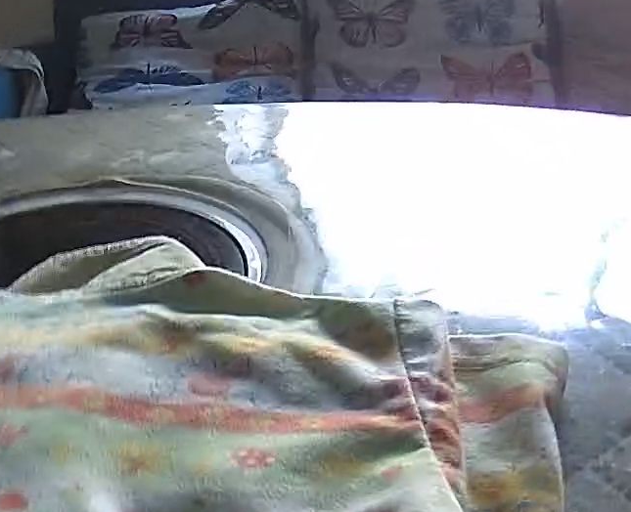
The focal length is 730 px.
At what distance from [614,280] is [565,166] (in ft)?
0.54

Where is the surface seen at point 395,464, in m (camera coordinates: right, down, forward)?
(0.025, 0.060, 0.207)

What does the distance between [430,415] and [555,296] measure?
0.13 metres

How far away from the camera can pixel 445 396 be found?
0.767 feet

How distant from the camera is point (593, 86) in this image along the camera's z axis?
1.70 metres

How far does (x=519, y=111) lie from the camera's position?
60.9cm

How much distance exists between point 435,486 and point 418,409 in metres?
0.04

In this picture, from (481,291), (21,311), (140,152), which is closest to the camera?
(21,311)

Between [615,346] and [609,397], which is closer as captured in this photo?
[609,397]

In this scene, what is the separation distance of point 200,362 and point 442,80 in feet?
5.22

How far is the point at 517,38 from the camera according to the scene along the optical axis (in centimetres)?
170.1

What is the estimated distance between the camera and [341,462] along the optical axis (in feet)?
0.68

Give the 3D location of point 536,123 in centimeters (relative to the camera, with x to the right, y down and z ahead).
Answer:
(18.6, -11.4, 58.4)

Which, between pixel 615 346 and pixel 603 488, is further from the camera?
pixel 615 346

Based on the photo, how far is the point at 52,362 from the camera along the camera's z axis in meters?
0.24

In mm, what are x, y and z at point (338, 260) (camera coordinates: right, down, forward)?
(12, 2, 359)

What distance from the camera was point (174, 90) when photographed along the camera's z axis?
1736 mm

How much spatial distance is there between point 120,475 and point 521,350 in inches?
5.91

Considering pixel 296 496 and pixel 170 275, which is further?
pixel 170 275

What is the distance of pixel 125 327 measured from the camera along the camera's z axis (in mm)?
264

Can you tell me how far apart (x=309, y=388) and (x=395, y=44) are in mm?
1616

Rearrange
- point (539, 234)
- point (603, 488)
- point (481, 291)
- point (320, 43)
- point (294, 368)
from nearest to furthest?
point (603, 488)
point (294, 368)
point (481, 291)
point (539, 234)
point (320, 43)

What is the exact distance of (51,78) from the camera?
1.88 m
